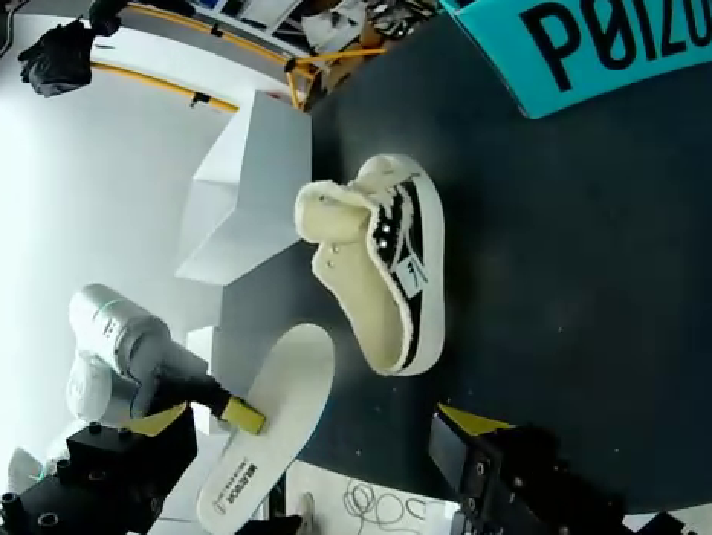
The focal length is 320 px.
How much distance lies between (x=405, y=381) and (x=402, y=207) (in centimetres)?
18.6

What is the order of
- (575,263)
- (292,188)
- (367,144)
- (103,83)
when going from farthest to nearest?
(103,83) → (292,188) → (367,144) → (575,263)

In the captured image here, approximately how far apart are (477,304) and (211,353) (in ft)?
3.713

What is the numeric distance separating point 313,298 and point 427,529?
95.2cm

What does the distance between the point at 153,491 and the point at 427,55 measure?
56.7 cm

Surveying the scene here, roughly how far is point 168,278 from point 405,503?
5.071 feet

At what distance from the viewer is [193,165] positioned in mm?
1696

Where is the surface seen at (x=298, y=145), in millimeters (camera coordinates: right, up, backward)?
(-105, 236, -587)

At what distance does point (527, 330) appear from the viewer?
0.255m

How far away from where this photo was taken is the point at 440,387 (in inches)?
11.96

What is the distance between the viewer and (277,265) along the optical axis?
0.604 metres

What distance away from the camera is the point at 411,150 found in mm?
411

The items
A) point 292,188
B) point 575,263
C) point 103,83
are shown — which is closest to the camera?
point 575,263

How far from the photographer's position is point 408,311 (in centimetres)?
28.9

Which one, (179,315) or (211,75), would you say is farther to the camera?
(211,75)

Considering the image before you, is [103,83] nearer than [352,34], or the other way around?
[103,83]

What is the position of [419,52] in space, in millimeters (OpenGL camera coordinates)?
(113, 351, -437)

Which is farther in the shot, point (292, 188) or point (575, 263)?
point (292, 188)

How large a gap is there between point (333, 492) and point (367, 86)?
63.72 inches

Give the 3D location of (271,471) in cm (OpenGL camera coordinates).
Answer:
(-7.3, -18.4, -24.3)

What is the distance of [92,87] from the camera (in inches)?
50.35

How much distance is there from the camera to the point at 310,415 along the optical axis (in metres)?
0.261

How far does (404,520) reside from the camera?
38.84 inches
